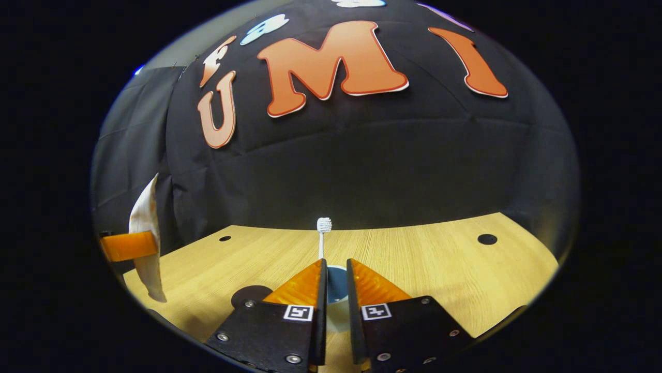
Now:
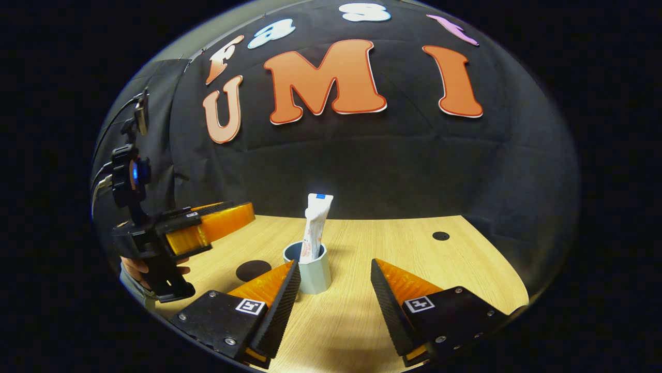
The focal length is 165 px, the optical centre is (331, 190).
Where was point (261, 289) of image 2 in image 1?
on the gripper
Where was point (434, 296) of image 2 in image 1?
on the gripper
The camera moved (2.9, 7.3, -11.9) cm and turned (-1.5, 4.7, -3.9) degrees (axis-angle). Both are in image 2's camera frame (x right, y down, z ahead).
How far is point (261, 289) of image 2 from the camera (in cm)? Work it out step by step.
Match in image 1: it moves with the camera, so can't triangulate
Depth ≈ 8.8 cm
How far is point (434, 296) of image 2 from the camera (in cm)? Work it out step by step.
Match in image 1: it moves with the camera, so can't triangulate
Depth ≈ 6.1 cm
